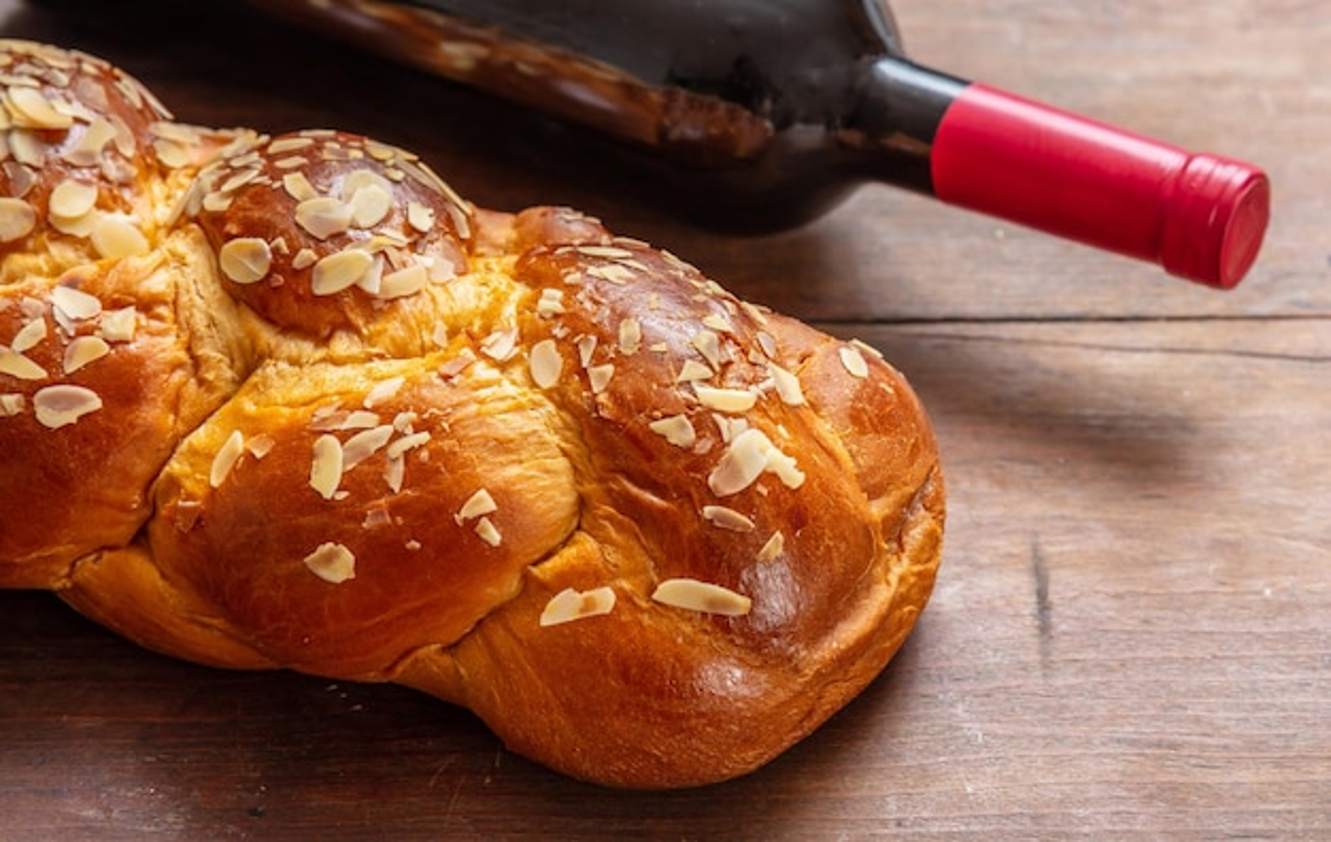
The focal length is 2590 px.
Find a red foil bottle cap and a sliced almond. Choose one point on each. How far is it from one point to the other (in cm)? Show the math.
Red foil bottle cap: at (1102, 186), depth ~ 47.1 cm
Sliced almond: at (702, 598), depth ~ 42.3 cm
Difference across the image ~ 10.3 cm
Depth difference = 47.1 - 42.3 = 4.8 cm
Total distance = sqrt(difference across the image**2 + depth difference**2) = sqrt(10.3**2 + 4.8**2) = 11.4 cm
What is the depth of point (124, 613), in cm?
44.9
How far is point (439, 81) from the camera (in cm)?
53.0
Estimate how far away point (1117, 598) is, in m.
0.48
